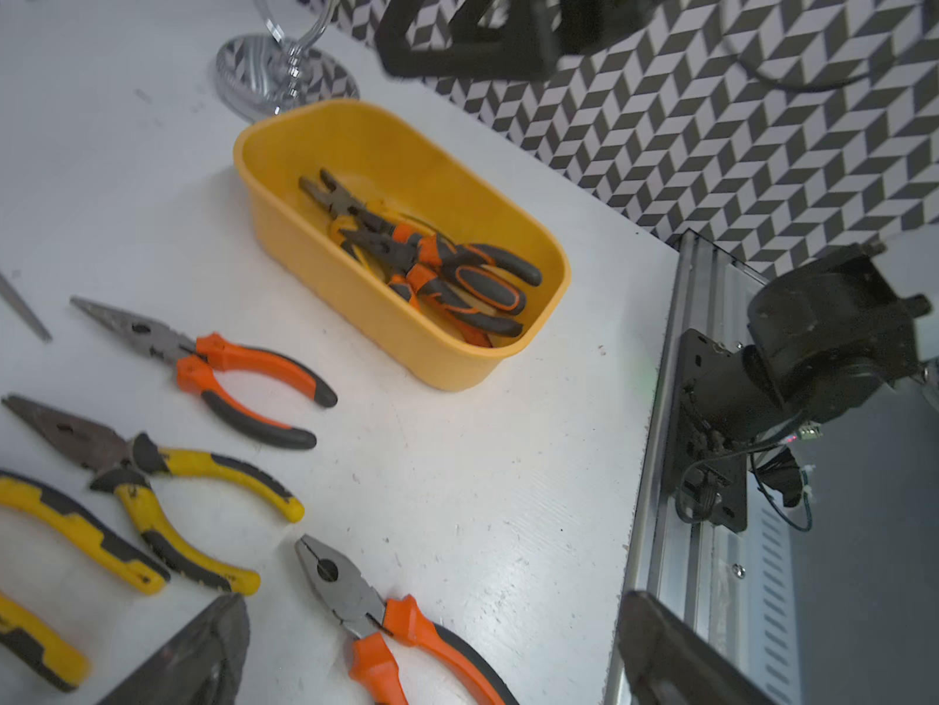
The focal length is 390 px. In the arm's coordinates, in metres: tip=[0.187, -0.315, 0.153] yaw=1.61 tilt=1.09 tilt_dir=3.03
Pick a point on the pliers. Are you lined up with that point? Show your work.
Pliers: at (365, 604)
Where the gripper would land if lowered straight down: (344, 637)
Offset right in the picture ≈ 0.009 m
Offset up in the picture ≈ 0.013 m
Picture right, in the arm's axes = (cos(yaw), sin(yaw)) = (cos(1.61), sin(1.61)) = (-0.039, 0.999)
Picture up, in the arm's axes = (-sin(yaw), cos(yaw)) = (-0.999, -0.039)
Move = offset right × picture right + offset up × picture up = 0.009 × (-0.039, 0.999) + 0.013 × (-0.999, -0.039) = (-0.013, 0.008) m
Target = tip + move = (0.187, -0.315) + (-0.013, 0.008) = (0.174, -0.307) m
Distance to move = √((-0.013)² + 0.008²) = 0.015 m
Lined up (within 0.02 m)? 0.015 < 0.02, so yes
